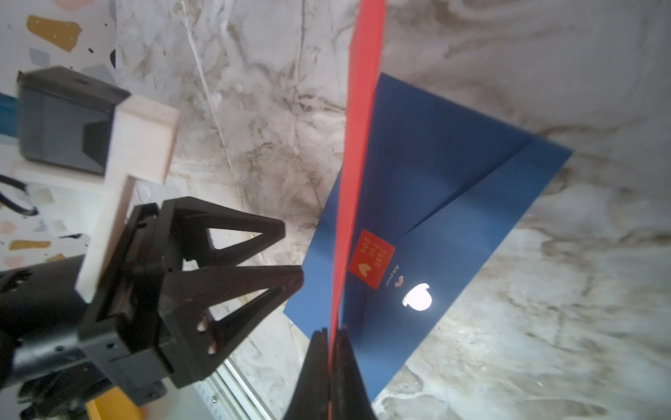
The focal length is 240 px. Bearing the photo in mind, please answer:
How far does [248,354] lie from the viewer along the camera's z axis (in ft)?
0.958

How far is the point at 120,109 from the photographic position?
82 mm

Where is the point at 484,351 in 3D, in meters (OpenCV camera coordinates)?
(0.096, 0.083, 0.147)

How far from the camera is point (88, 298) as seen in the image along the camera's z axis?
108 millimetres

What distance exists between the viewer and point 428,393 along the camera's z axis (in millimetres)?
171

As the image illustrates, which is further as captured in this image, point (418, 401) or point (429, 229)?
point (418, 401)

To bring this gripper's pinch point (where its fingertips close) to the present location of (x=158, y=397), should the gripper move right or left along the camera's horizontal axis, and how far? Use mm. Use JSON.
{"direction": "left", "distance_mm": 87}

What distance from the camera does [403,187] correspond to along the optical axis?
156mm

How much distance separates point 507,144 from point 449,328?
111mm

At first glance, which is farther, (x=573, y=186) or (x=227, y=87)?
(x=227, y=87)

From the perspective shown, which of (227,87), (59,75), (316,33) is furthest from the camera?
(227,87)

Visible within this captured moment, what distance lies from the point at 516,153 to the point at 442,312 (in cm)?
9.9

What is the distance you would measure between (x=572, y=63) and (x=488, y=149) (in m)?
0.045

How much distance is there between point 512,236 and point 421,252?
0.050m

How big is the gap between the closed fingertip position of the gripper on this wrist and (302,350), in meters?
0.167

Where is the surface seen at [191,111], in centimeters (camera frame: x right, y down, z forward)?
(-16.1, -10.5, 27.3)

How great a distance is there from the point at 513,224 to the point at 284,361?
0.804 ft

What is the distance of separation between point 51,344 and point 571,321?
0.822ft

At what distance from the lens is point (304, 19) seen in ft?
0.578

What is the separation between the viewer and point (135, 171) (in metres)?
0.092

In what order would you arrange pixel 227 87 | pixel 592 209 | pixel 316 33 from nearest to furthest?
1. pixel 592 209
2. pixel 316 33
3. pixel 227 87

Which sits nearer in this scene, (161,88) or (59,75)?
(59,75)

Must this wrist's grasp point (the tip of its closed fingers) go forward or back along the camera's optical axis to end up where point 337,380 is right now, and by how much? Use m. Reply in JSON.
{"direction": "back", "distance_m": 0.027}

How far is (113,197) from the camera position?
3.65 inches

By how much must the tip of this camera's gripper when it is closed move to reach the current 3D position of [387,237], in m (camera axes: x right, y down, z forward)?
(0.040, -0.032, 0.072)

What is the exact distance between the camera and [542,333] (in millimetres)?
129

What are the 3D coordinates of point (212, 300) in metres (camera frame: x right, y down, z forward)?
(-0.056, 0.040, 0.111)
